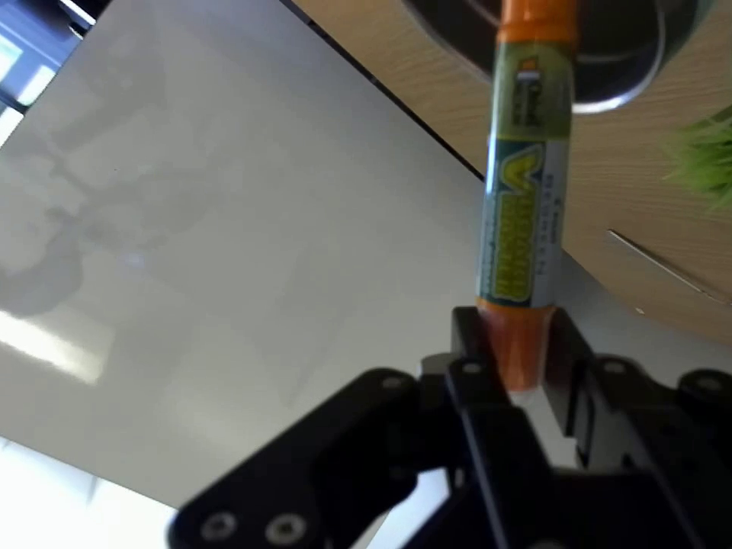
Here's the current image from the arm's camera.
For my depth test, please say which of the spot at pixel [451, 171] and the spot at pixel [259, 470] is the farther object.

the spot at pixel [451, 171]

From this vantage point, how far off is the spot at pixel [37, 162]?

~71.2 cm

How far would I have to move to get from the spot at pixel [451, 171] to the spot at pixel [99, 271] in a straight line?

~51.2 cm

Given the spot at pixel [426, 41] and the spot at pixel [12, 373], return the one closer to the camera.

the spot at pixel [426, 41]

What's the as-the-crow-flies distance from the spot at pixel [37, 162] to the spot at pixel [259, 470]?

~74.2 cm

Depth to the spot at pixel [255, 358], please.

~82.2 cm

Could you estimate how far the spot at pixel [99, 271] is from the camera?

~75.0 cm

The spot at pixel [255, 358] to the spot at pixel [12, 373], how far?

~29.4 cm

